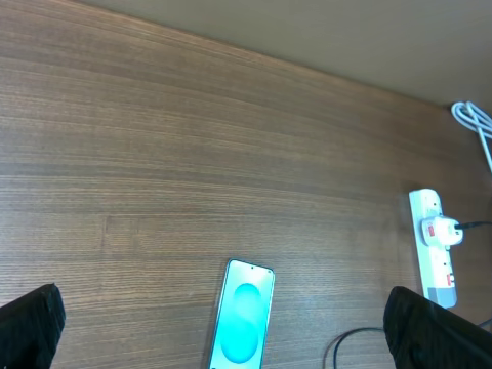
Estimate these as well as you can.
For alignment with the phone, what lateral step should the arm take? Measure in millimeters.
right by 21
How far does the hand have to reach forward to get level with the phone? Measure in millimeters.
243
